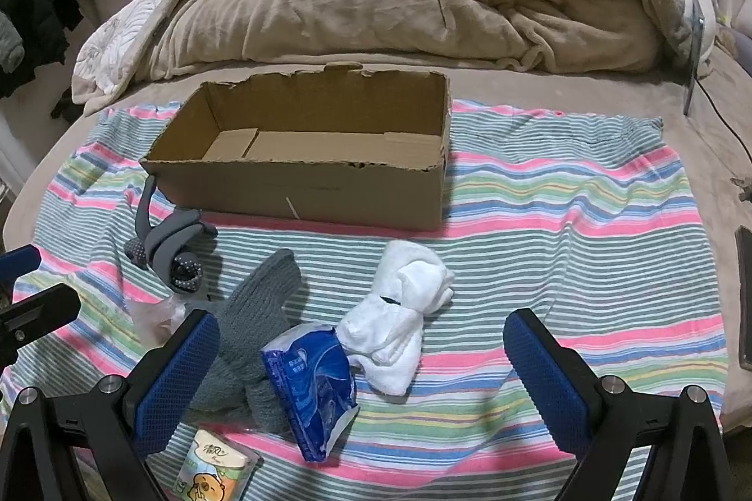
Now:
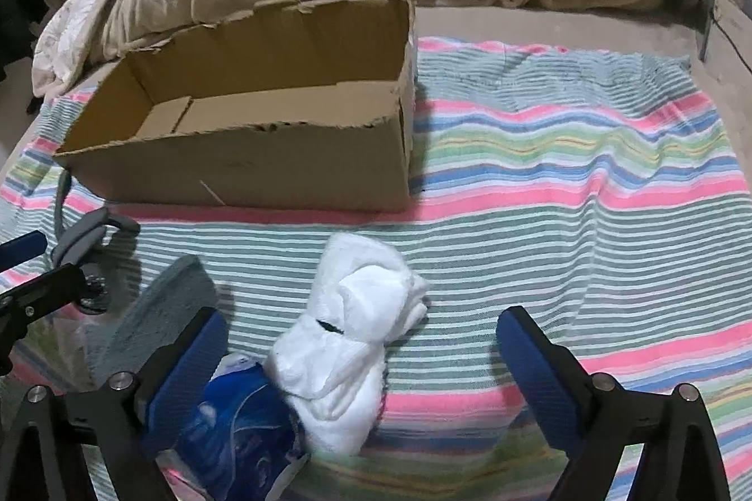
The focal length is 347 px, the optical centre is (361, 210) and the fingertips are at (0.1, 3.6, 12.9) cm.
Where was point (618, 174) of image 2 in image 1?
[591, 210]
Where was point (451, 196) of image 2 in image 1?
[469, 221]
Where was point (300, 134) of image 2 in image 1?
[376, 172]
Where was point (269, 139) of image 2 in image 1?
[356, 173]
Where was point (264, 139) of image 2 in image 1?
[350, 172]
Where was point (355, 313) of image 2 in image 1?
[409, 290]
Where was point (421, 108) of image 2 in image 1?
[449, 157]
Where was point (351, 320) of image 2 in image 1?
[406, 294]
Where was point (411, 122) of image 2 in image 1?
[446, 168]
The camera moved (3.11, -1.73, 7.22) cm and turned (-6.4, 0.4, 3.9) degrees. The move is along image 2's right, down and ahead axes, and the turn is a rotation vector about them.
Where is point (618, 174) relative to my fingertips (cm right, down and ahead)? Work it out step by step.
In image 1: (591, 210)
Lens distortion: too large to triangulate
Depth ~ 16.5 cm
Right of the camera ~ 15.4 cm
Down from the camera ~ -2.2 cm
Offset = (right, down, depth) - fingertips = (15.4, -2.2, 16.5) - (0.1, 3.6, 12.9) = (15.3, -5.8, 3.6) cm
Between the fingers? no
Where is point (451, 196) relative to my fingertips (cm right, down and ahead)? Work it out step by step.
In image 1: (469, 221)
Lens distortion: small
Corrected for the turn = (469, 221) rotated by (6.4, -0.4, -3.9) degrees = (466, 175)
Parallax in y = 175 - 196 = -21 px
Pixels from centre = 175 - 210 = -35 px
Depth = (focal length * move down - pixels from centre * move ahead) / parallax = (347 * (-1.73) - (-35) * 7.22) / (-21) = (-600.31 - (-252.7)) / (-21) = -347.61 / (-21) = 16.6 cm
Right of the camera = (x - centre x) * depth / focal length = (451 - 361) * 16.6 / 347 = 4.3 cm
Down from the camera = (y - centre y) * depth / focal length = (196 - 210) * 16.6 / 347 = -0.7 cm
Offset = (right, down, depth) - fingertips = (4.3, -0.7, 16.6) - (0.1, 3.6, 12.9) = (4.2, -4.3, 3.7) cm
Between the fingers? no
